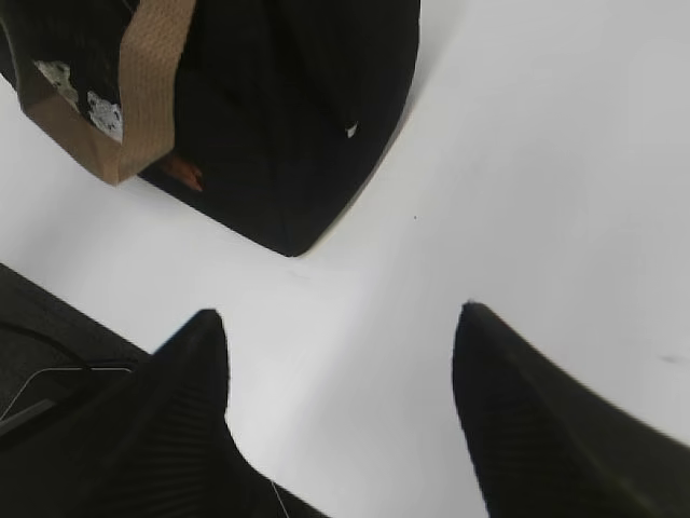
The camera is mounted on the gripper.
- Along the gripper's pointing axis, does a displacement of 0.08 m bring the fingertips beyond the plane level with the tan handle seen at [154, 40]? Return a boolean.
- false
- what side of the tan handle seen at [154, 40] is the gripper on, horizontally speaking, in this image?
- right
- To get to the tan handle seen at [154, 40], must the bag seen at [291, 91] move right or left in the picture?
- left
